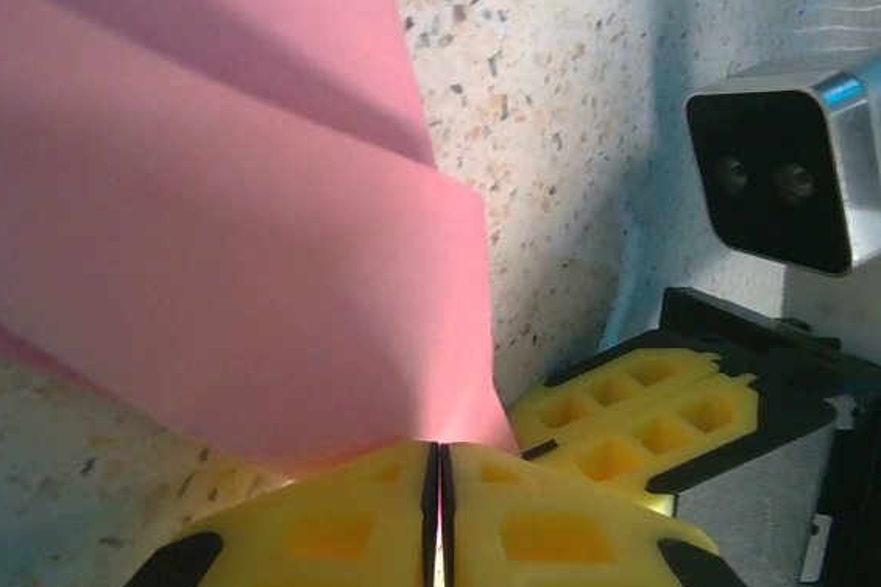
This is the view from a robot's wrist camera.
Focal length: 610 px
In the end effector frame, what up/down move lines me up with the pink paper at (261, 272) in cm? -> 3.7 up
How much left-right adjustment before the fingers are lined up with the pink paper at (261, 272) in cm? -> 2.2 to the left
